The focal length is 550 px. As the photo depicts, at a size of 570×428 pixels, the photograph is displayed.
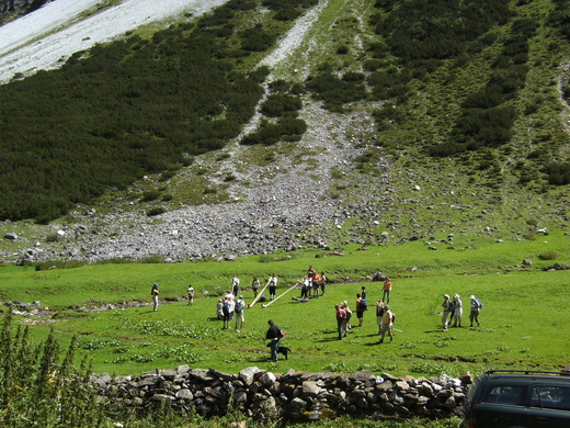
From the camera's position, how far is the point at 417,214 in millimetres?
59552

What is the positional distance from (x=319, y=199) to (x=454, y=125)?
2775 centimetres

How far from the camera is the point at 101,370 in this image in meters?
22.3

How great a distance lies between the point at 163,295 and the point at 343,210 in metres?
27.1

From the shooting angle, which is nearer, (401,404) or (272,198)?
(401,404)

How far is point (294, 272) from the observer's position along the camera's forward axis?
44633 millimetres

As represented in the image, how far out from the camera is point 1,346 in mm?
10582

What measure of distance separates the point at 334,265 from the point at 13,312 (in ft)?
79.5

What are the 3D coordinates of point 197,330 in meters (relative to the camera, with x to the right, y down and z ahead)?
(-4.73, 6.34, 29.79)

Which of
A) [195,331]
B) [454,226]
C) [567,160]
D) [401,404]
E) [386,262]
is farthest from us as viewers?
[567,160]

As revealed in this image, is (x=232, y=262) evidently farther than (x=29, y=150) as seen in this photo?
No

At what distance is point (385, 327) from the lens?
26195 mm

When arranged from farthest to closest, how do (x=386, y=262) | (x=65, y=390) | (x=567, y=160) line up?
(x=567, y=160) → (x=386, y=262) → (x=65, y=390)

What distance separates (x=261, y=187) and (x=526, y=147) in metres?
34.2

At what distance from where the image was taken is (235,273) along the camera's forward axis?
44.3 m

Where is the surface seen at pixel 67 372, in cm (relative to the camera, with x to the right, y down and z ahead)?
(-388, 283, 973)

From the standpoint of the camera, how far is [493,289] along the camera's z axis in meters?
36.2

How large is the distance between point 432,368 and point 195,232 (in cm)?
3880

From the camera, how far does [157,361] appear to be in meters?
23.7

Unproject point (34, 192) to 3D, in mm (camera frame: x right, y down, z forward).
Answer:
(-30079, -2566, 65783)

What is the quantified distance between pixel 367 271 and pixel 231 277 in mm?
10951

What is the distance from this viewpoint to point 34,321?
33772mm

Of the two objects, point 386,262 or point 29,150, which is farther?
point 29,150
